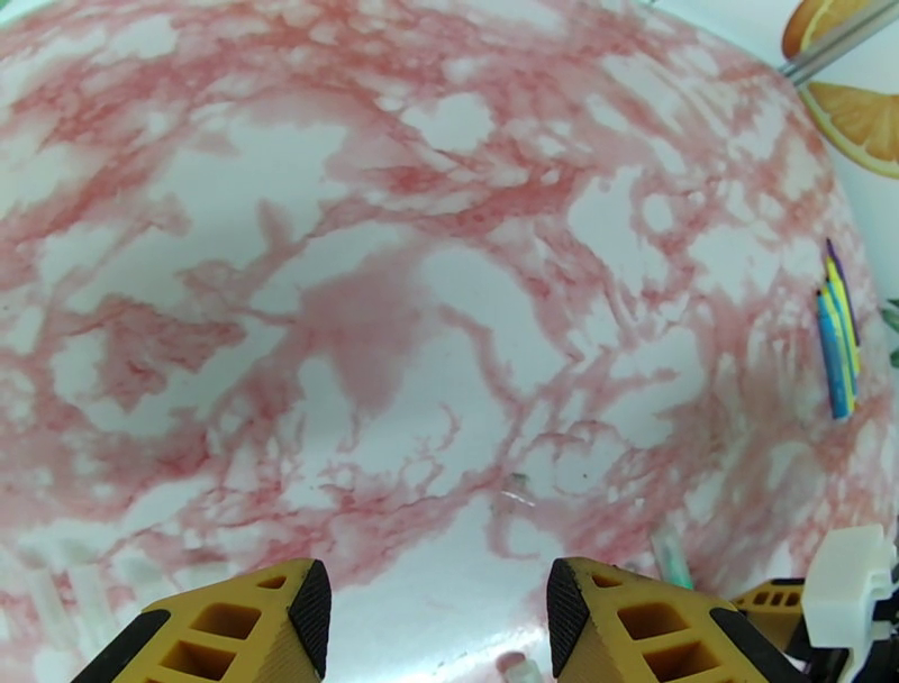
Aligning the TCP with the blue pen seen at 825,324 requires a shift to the right.
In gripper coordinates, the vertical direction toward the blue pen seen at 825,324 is down.
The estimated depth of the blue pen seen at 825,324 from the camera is 12.2 inches.
